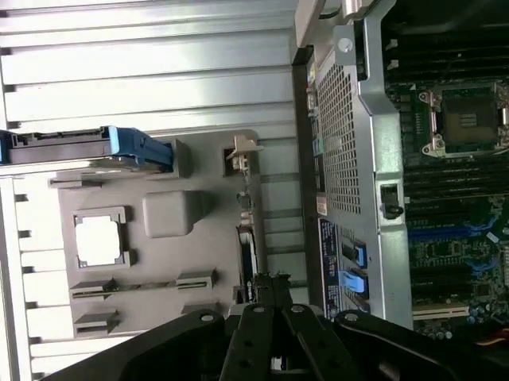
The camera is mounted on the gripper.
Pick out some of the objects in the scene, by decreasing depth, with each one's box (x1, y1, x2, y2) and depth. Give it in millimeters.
1. green circuit board: [387, 82, 509, 339], 326 mm
2. silver CPU chip: [74, 206, 134, 271], 323 mm

